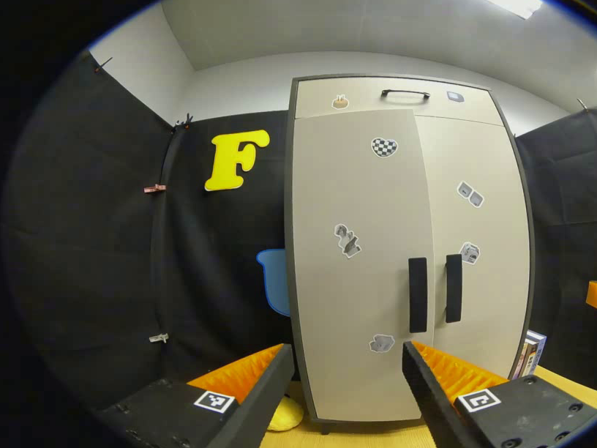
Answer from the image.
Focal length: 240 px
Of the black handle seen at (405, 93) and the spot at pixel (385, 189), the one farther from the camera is the black handle seen at (405, 93).
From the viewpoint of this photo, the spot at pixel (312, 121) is 47.7 centimeters away.
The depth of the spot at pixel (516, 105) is 92.2 centimeters.
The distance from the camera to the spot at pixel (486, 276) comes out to 34.6 centimeters.
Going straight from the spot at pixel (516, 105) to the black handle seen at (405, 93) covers 149.9 centimeters.
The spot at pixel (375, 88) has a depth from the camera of 48.2 centimeters.
